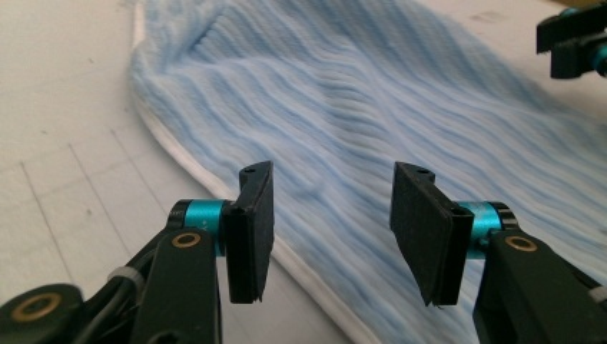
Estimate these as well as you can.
* **the spot at [311, 136] depth estimate:** 7.1 inches
* **the spot at [264, 227] depth estimate:** 3.3 inches
* **the spot at [487, 218] depth (from camera):** 3.0 inches
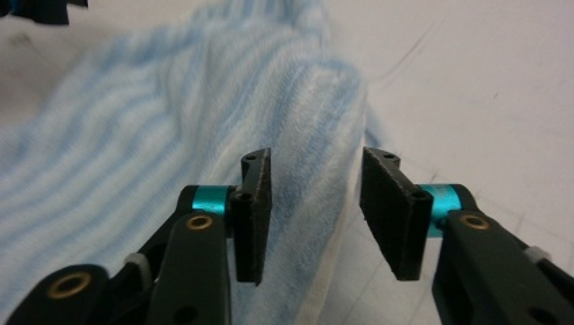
* **the spot at [424, 52] depth estimate:** 7.4 inches
* **the spot at [379, 172] depth estimate:** 3.5 inches
* **the spot at [544, 134] depth (from camera):** 5.7 inches
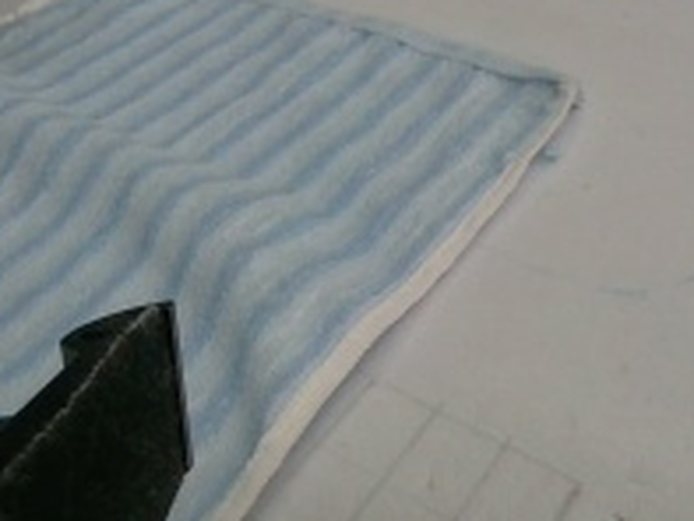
* **the spot at [68, 8] depth estimate:** 15.0 inches
* **the spot at [671, 290] depth estimate:** 8.3 inches
* **the spot at [202, 146] depth (from camera):** 11.3 inches
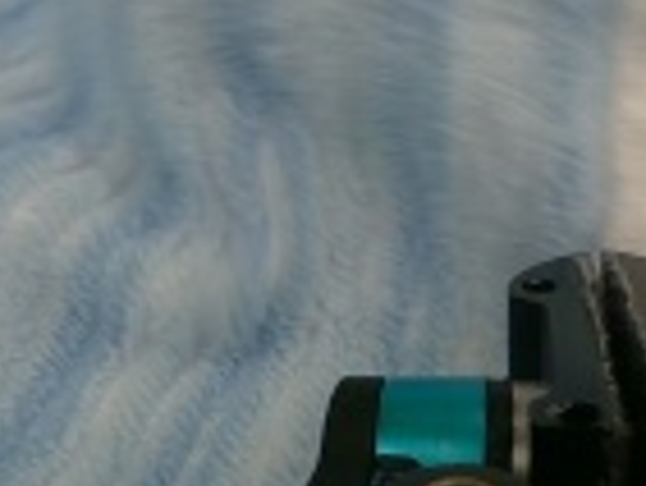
* **the spot at [620, 126] depth estimate:** 4.8 inches
* **the spot at [268, 364] depth estimate:** 4.8 inches
* **the spot at [75, 460] depth (from camera):** 4.8 inches
